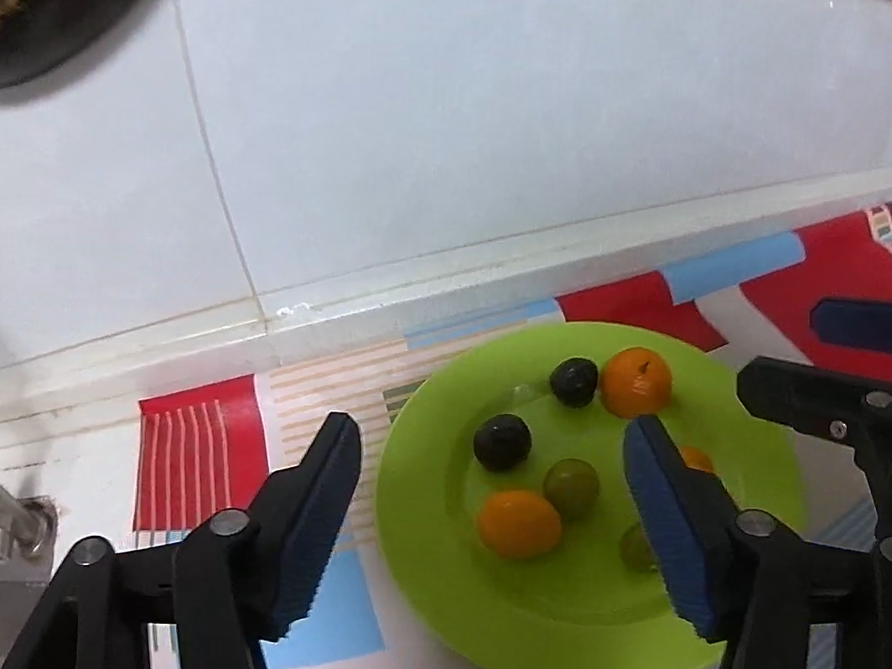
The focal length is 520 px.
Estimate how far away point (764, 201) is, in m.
0.391
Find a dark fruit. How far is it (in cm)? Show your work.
Location: (505, 438)
Edge pixels: (475, 456), (528, 430)
Size in the image = sqrt((528 - 475)**2 + (456 - 430)**2) = 59 px
True size ~ 3.0 cm
Distance = focal length * true size / size in the image = 520 * 3.0 / 59 = 26.4 cm
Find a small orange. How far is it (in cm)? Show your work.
Location: (635, 378)
Edge pixels: (600, 389), (671, 374)
Size in the image = sqrt((671 - 600)**2 + (389 - 374)**2) = 73 px
True size ~ 4.0 cm
Distance = focal length * true size / size in the image = 520 * 4.0 / 73 = 28.5 cm
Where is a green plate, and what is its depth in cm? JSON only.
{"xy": [565, 620], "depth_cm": 18.8}
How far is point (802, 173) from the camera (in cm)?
40.0
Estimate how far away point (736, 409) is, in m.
0.266
